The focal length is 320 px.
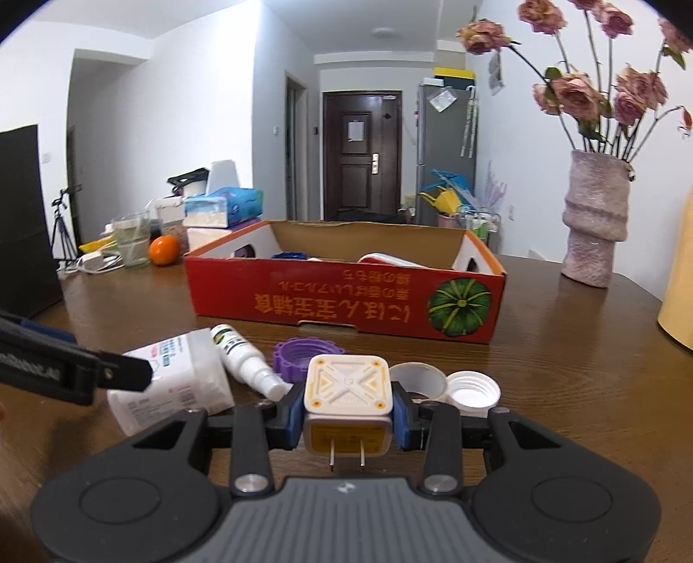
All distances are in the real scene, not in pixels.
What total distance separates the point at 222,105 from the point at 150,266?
8.709ft

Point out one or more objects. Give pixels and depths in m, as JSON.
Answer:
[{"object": "plug adapter", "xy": [349, 386], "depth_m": 0.130}]

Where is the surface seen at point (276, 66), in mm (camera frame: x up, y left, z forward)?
(2582, 737, 2580)

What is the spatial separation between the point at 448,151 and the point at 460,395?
3030 mm

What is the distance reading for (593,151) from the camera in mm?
377

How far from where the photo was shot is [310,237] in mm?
515

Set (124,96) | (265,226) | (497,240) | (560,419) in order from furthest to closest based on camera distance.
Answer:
(124,96)
(497,240)
(265,226)
(560,419)

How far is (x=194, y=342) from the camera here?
0.684ft

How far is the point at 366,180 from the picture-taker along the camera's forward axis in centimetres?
450.0

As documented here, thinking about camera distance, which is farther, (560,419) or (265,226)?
(265,226)

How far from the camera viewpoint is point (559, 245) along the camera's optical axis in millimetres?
1078

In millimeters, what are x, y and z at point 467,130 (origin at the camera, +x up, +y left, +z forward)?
(1699, -1116, 2505)

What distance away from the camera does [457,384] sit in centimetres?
21.4

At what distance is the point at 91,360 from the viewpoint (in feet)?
0.346

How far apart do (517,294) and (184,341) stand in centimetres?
41.8

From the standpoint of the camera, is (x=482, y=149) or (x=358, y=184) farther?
(x=358, y=184)

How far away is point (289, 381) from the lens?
0.222 m

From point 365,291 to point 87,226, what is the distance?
15.354ft
